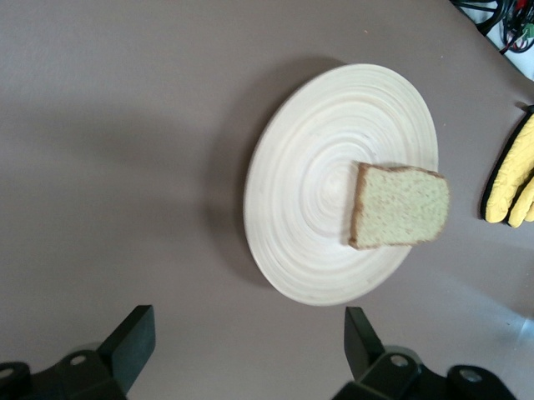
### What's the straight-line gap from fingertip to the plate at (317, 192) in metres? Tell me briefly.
About 0.269 meters straight-line.

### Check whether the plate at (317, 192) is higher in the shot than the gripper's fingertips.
Yes.

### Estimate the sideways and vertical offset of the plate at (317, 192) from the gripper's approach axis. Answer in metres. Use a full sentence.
It's 0.071 meters right and 0.055 meters up in the gripper's frame.

